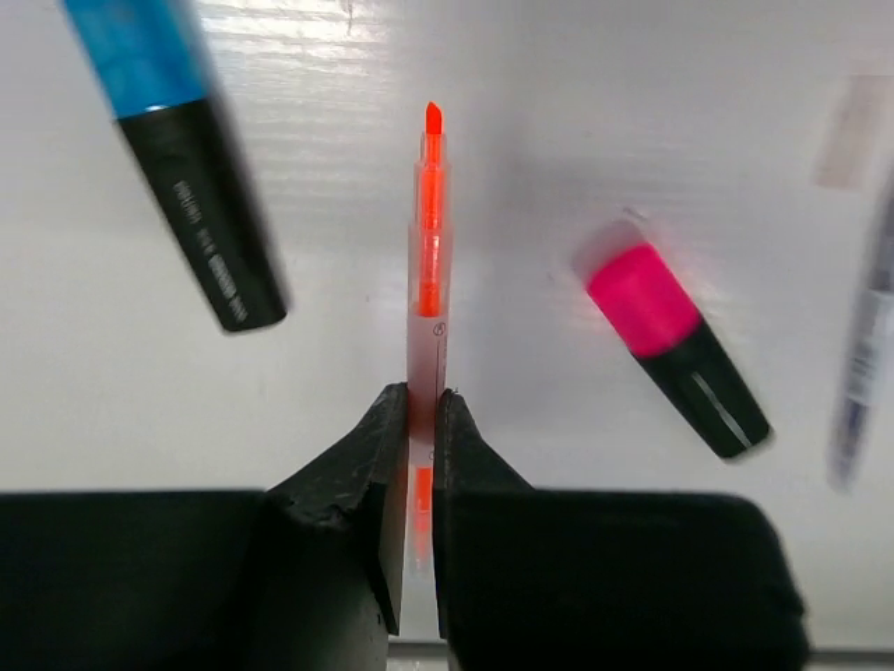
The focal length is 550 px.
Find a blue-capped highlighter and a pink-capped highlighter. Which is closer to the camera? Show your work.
Blue-capped highlighter: pixel (141, 42), depth ≈ 14.1 cm
Pink-capped highlighter: pixel (634, 290), depth ≈ 18.0 cm
Compare the depths: 14.1 < 18.0
Closer: blue-capped highlighter
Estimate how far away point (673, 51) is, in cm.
15.8
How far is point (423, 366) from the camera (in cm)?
13.1
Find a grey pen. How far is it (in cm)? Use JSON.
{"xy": [873, 313], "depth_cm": 20.1}
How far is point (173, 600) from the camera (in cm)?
3.0
